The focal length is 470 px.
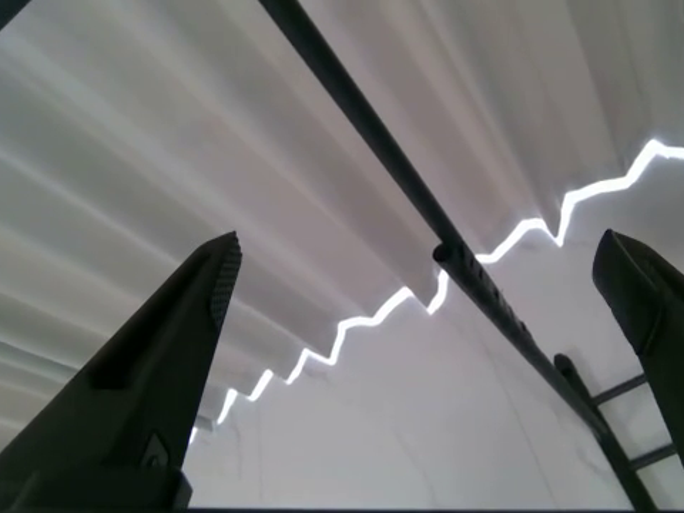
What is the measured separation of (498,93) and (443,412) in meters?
0.784

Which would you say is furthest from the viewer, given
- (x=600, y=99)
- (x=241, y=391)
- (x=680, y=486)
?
(x=241, y=391)

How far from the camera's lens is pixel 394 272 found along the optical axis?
1.326 metres

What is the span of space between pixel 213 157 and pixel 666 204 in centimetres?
109.2

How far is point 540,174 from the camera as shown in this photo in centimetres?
117.0

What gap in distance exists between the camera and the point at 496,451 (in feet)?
3.359

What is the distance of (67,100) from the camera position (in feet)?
2.958

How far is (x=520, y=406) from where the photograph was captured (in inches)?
41.04

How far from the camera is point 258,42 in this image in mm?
878

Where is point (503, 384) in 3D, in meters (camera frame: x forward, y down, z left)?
(1.097, 0.312, -0.396)

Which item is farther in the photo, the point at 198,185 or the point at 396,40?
the point at 198,185

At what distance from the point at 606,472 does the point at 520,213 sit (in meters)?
0.665

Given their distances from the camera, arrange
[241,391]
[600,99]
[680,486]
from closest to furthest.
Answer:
1. [680,486]
2. [600,99]
3. [241,391]

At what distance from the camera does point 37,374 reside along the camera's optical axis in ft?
4.387

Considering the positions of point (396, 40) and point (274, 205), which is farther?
point (274, 205)

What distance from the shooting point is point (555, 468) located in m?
0.933

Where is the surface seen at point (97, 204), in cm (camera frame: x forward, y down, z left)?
(104.9, -11.4, 53.2)

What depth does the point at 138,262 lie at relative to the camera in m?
1.173

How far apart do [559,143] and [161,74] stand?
0.913 metres

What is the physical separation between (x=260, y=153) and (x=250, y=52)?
21.7 cm

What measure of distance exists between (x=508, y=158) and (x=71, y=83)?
94.4 cm

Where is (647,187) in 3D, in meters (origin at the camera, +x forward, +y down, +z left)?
(1.134, -0.181, -0.797)

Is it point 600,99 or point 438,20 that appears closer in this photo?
point 438,20
